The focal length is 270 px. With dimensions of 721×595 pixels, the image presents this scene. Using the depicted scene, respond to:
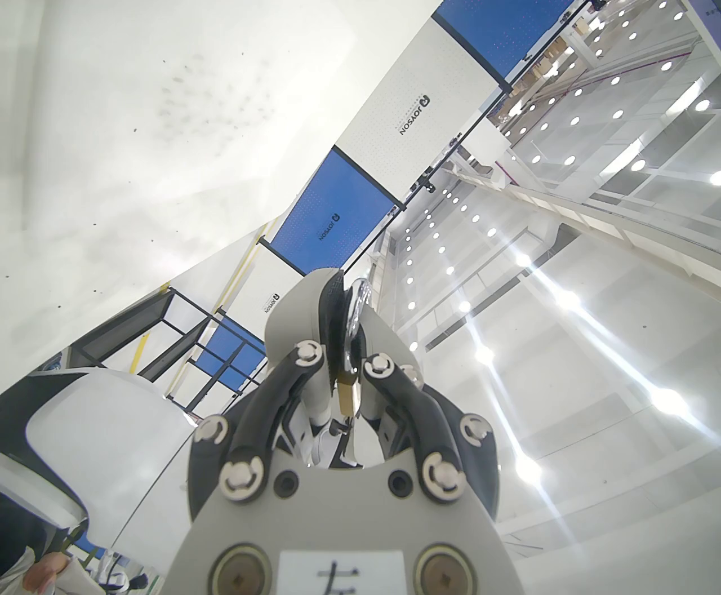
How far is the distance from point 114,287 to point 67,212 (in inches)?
5.78

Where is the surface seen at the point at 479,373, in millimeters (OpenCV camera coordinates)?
(3251, 1872, 6765)

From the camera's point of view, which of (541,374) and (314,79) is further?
(541,374)

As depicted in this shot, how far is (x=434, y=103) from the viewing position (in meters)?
2.679

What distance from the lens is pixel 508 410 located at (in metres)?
6.100

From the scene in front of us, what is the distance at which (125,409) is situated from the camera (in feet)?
1.457

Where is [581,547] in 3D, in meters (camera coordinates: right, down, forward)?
(4.806, 5.193, 4.969)

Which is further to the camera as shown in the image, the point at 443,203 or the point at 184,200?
the point at 443,203

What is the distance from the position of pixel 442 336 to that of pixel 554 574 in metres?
5.859

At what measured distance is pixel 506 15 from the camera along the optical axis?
2.192 meters

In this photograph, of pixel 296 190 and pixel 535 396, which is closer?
pixel 296 190

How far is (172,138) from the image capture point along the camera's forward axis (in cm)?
18.3

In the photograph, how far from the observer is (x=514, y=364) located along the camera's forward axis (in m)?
6.249

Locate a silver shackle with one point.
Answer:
(359, 301)

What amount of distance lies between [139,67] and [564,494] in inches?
327.27

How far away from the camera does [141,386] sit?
50.7 centimetres

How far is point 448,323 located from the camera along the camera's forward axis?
7.807m

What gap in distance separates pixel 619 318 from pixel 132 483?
740.6 centimetres
